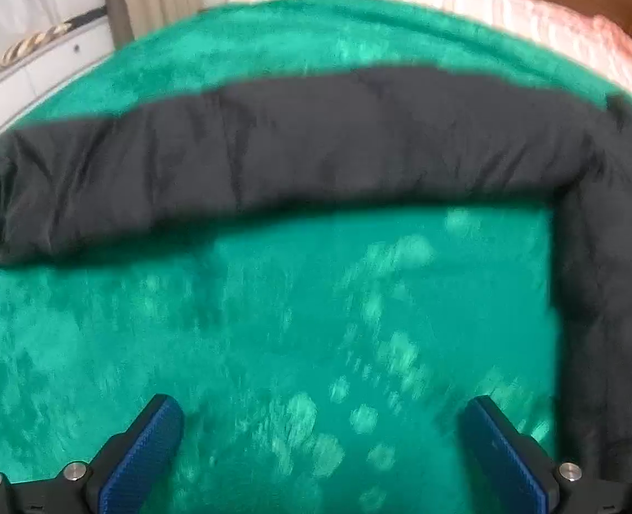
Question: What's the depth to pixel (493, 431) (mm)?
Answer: 76

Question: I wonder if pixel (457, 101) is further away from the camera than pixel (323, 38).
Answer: nope

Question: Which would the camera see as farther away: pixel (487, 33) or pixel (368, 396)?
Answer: pixel (487, 33)

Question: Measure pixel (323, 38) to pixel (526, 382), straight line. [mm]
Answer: 478

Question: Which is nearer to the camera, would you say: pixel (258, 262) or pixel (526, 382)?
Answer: pixel (526, 382)

